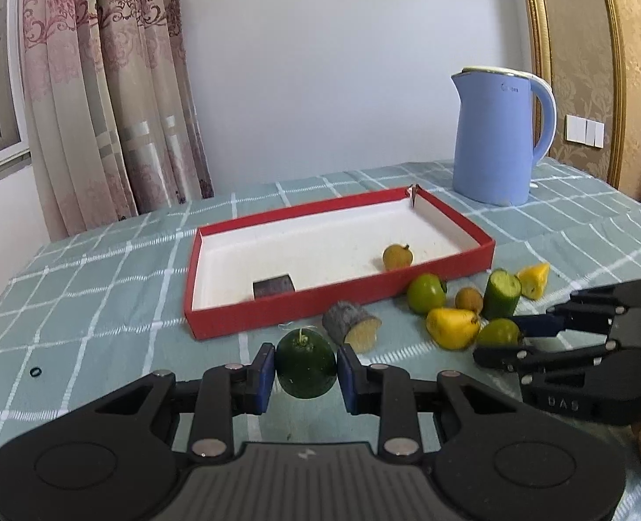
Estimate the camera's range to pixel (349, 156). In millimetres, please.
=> Around 1271 millimetres.
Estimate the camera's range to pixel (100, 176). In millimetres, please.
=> Around 699 millimetres.
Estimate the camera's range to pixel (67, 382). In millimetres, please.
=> Around 227 millimetres.
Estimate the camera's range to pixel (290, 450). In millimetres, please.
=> Around 59 millimetres.
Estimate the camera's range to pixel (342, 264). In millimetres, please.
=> Around 364 millimetres.
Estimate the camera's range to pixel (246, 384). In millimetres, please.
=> Around 98 millimetres.
